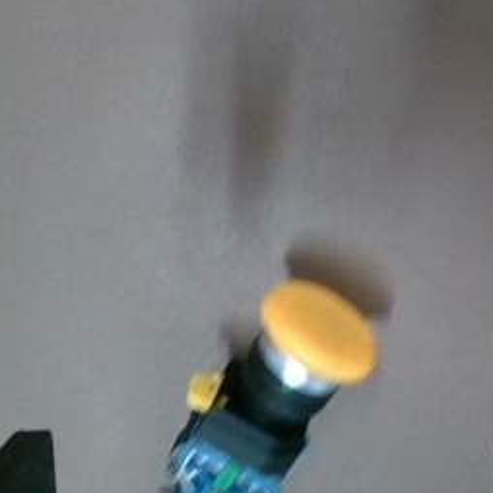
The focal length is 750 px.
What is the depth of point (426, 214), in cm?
23.4
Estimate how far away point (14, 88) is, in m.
0.234
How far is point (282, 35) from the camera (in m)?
0.223
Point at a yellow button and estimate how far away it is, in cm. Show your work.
Location: (315, 327)
Opposite edges: (268, 291), (371, 368)
Apparent size = sqrt((371 - 268)^2 + (368 - 291)^2) = 129 px
True size: about 3.7 cm
Distance = focal length * true size / apparent size = 750 * 3.7 / 129 = 21.5 cm
